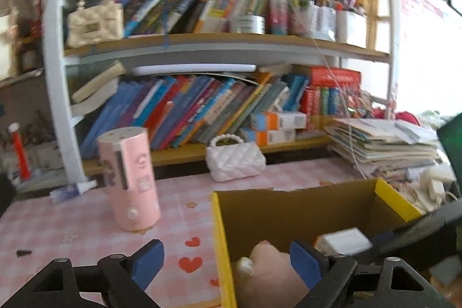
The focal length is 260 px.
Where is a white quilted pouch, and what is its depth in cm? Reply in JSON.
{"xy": [229, 162], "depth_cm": 54.8}
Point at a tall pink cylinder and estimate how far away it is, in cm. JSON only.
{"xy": [125, 156], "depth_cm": 34.6}
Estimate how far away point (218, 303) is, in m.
0.28
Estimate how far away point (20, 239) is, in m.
0.36
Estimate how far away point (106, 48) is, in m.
0.44
